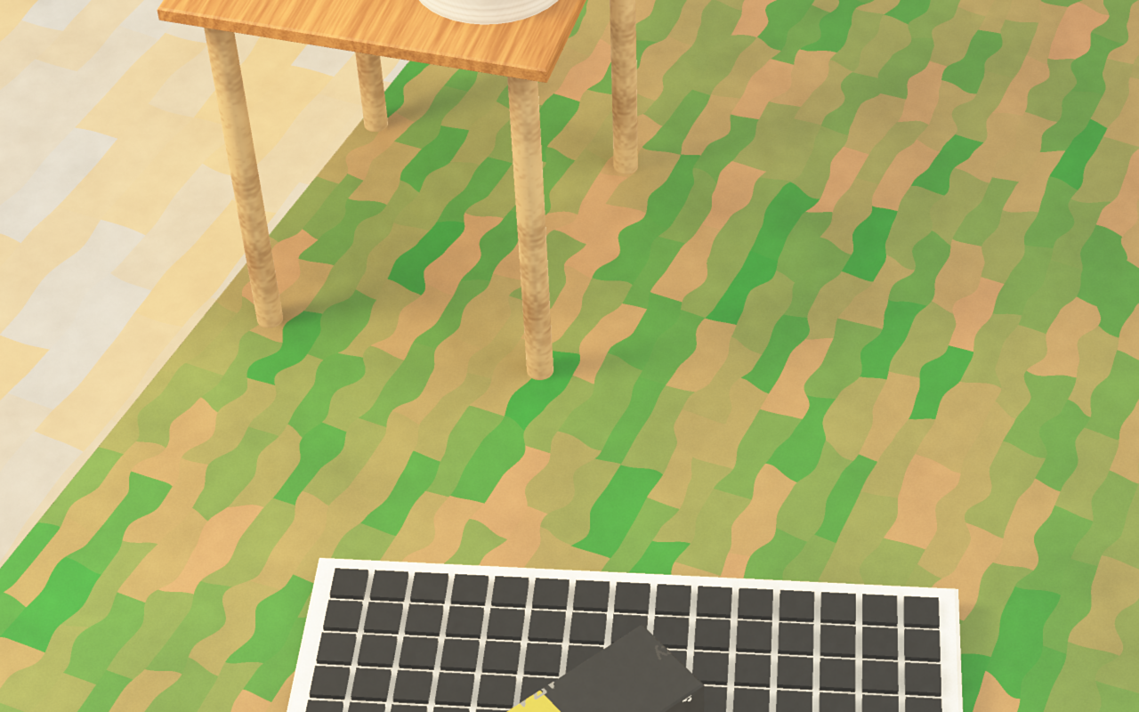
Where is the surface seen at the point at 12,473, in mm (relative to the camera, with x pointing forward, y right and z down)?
(2223, -538, 113)

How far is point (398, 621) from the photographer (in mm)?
1061

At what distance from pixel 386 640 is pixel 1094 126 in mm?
533

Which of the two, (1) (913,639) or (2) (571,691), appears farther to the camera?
(1) (913,639)

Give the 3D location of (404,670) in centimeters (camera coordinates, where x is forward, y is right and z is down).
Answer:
(104.2, -7.5, 14.2)

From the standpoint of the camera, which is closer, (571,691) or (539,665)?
(571,691)

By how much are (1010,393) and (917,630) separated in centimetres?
17.6

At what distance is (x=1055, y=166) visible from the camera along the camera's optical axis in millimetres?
1293

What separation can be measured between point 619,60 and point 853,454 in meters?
0.257

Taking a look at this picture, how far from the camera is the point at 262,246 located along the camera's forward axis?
3.882 ft

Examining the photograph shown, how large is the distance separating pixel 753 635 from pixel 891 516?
0.111 m

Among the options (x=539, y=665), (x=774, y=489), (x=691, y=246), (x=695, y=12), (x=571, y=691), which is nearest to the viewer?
(x=571, y=691)

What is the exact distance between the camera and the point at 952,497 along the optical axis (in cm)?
112.5

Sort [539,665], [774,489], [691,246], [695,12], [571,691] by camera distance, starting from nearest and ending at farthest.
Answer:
[571,691], [539,665], [774,489], [691,246], [695,12]

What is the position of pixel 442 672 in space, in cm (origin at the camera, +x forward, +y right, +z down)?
(104.0, -5.7, 14.3)

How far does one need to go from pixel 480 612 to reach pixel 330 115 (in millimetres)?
1588

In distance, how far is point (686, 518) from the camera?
1121mm

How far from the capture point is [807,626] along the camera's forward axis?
41.41 inches

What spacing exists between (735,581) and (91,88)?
5.671ft

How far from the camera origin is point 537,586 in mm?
1073

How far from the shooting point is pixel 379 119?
1329 mm

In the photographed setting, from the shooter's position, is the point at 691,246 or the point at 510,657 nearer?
the point at 510,657

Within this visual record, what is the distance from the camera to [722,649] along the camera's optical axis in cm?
104.6
